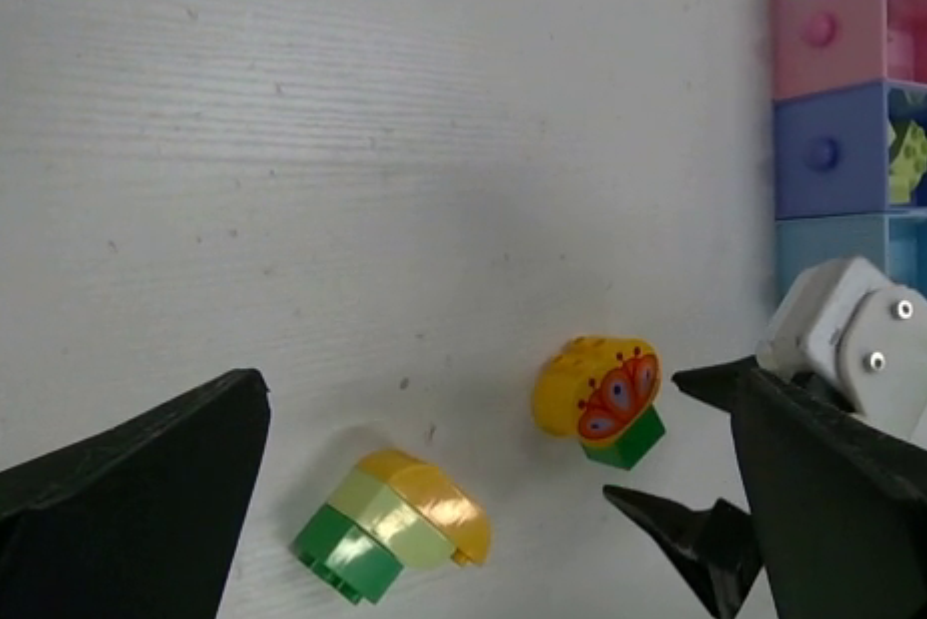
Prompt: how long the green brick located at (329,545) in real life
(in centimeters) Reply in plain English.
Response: The longest measurement of the green brick located at (329,545) is around 4.3 centimeters.

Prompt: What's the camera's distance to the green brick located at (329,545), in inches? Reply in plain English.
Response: The camera is separated from the green brick located at (329,545) by 12.1 inches.

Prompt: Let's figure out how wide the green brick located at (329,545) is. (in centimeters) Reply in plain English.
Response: The width of the green brick located at (329,545) is 2.4 centimeters.

